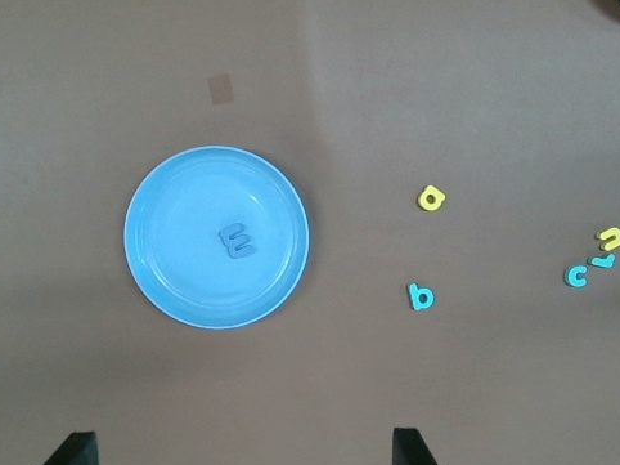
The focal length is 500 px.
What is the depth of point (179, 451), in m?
0.593
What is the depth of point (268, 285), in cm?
55.9
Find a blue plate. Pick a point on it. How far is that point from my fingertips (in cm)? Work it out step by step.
Where the fingertips would meet: pixel (248, 439), depth ≈ 16.4 cm
Blue plate: pixel (216, 231), depth ≈ 55.3 cm
Ahead = object depth - fingertip depth = 55.3 - 16.4 = 38.9 cm
Right of the fingertips ≈ -5.9 cm
Down from the fingertips ≈ -8.3 cm
Total distance = √(ahead² + right² + down²) = √(38.9² + (-5.9)² + (-8.3)²) = 40.2 cm
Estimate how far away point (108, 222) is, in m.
0.553
